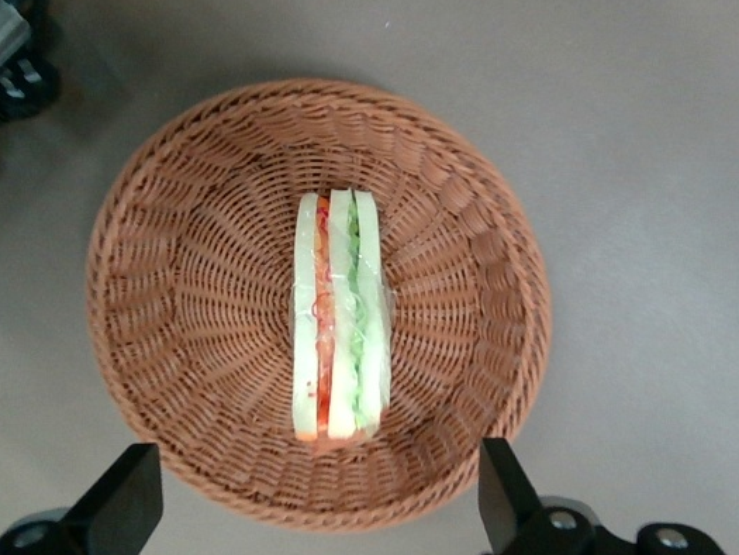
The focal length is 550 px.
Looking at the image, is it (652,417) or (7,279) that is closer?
(652,417)

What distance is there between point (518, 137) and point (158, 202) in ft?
0.766

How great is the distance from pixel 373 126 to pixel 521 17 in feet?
0.385

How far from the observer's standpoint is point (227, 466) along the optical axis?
1.265ft

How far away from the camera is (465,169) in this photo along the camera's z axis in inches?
11.96

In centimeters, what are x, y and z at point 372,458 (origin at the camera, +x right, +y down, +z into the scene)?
(0.2, 12.8, 38.9)

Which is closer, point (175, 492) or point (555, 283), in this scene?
point (555, 283)

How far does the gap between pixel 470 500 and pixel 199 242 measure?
27.4cm

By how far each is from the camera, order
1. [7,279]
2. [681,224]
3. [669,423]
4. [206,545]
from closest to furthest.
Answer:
[681,224]
[669,423]
[7,279]
[206,545]

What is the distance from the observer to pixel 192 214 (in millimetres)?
372

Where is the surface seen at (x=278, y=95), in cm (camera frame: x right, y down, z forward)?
(-5.1, -10.3, 30.8)

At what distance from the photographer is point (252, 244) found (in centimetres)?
37.0

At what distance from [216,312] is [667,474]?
13.52 inches

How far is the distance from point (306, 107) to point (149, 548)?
38.1 centimetres

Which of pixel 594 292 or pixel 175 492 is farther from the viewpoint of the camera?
pixel 175 492

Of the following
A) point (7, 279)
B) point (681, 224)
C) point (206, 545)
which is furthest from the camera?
point (206, 545)

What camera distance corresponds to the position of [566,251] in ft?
1.175

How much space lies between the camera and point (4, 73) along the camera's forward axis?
33.8 centimetres

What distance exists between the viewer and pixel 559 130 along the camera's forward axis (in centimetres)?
34.1

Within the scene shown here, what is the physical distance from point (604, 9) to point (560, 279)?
0.561 feet

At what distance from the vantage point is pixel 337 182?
354 millimetres

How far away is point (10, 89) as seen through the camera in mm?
346

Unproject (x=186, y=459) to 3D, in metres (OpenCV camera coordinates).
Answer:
(-0.124, 0.123, 0.378)
